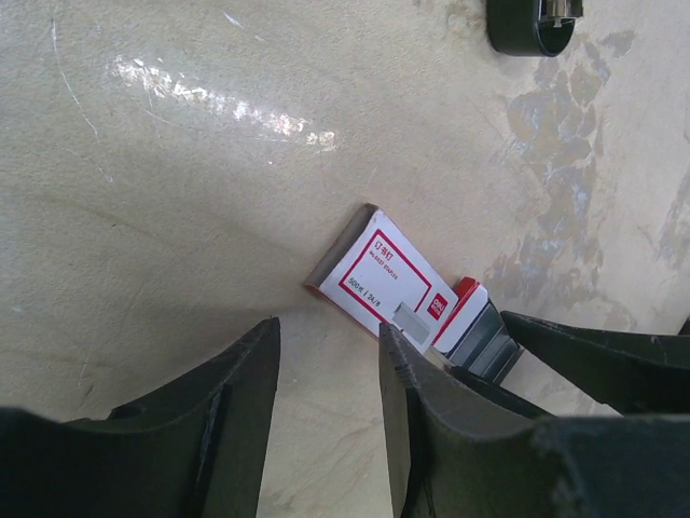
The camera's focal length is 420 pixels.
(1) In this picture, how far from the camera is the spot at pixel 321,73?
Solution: 144 mm
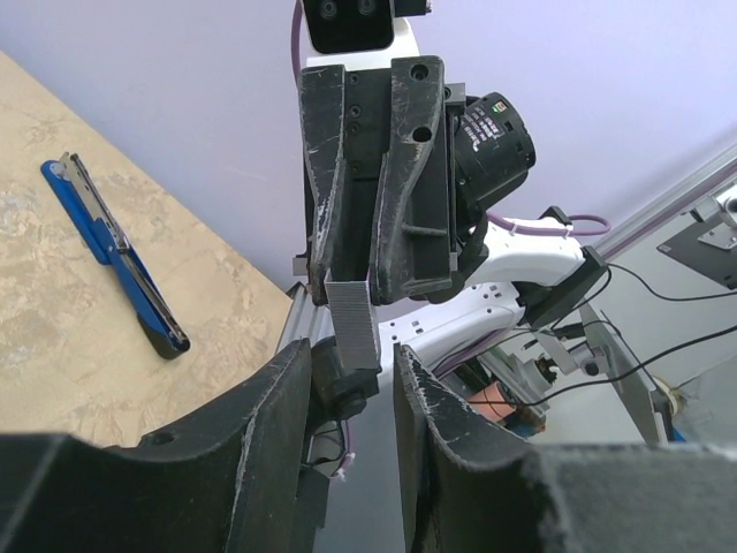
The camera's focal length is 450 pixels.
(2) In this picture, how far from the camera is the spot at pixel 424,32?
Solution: 613 mm
